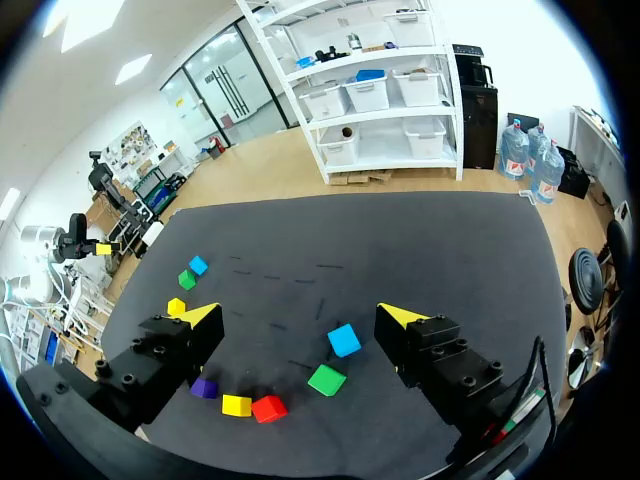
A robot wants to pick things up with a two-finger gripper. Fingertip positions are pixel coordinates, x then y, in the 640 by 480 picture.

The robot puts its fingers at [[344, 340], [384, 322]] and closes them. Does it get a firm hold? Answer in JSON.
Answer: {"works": false, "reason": "finger_hits_object"}

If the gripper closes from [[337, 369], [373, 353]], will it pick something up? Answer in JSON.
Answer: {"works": false, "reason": "slips"}

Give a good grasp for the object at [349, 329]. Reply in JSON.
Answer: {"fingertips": [[328, 351], [365, 334]]}

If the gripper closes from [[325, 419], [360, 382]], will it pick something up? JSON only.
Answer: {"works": false, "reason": "misses"}

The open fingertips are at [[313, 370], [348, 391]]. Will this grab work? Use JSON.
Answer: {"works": true}

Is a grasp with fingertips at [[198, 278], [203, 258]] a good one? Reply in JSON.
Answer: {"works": true}

